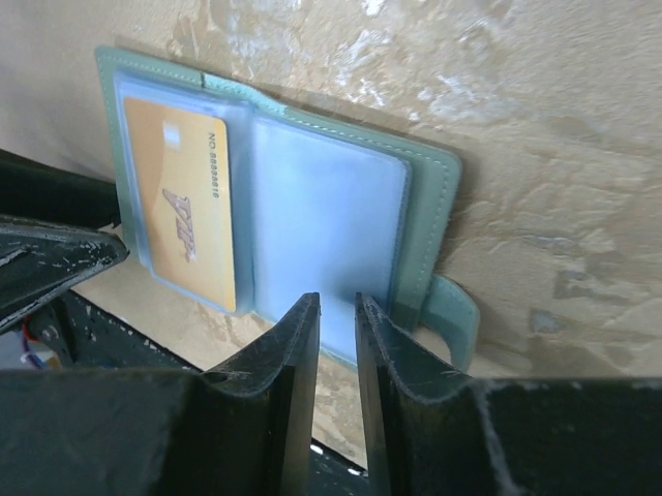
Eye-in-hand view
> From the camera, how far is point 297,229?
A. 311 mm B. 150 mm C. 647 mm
B
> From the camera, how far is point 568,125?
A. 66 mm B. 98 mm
B
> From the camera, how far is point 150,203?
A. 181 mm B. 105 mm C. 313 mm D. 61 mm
A
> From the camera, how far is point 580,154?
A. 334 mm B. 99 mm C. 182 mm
B
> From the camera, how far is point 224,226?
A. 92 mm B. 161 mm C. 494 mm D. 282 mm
B
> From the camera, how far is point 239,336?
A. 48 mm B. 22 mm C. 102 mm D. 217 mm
D
